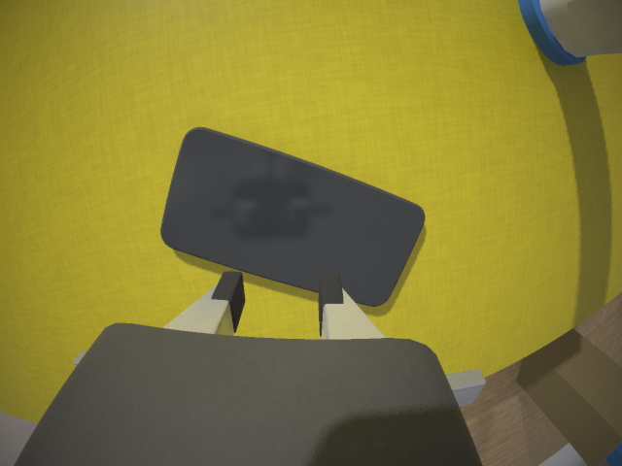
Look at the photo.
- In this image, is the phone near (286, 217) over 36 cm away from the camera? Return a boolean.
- False
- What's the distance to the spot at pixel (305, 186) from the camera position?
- 16.5 cm
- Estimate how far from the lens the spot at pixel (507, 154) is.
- 18.2 cm
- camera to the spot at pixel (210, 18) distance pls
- 13.5 cm
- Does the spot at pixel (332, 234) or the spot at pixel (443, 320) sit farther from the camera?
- The spot at pixel (443, 320)
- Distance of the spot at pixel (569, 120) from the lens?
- 17.9 cm
